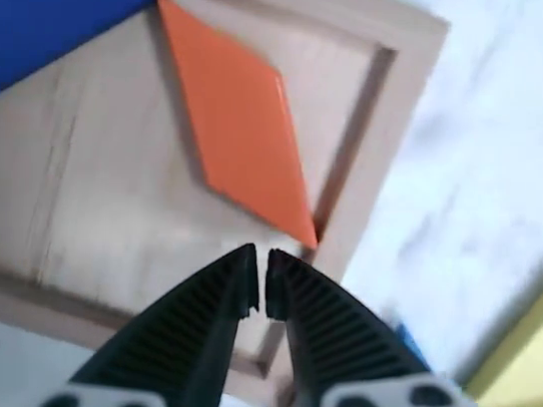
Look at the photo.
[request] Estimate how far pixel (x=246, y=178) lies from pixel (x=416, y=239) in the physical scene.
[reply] 5.6 cm
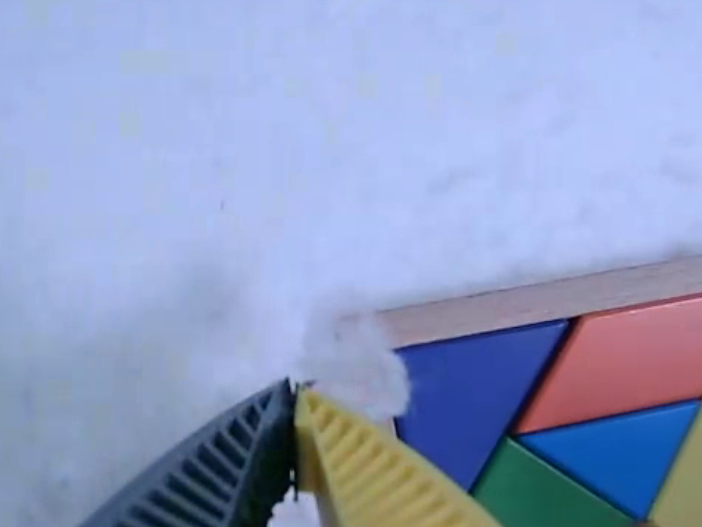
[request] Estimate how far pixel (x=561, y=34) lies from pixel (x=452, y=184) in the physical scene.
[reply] 5.0 cm
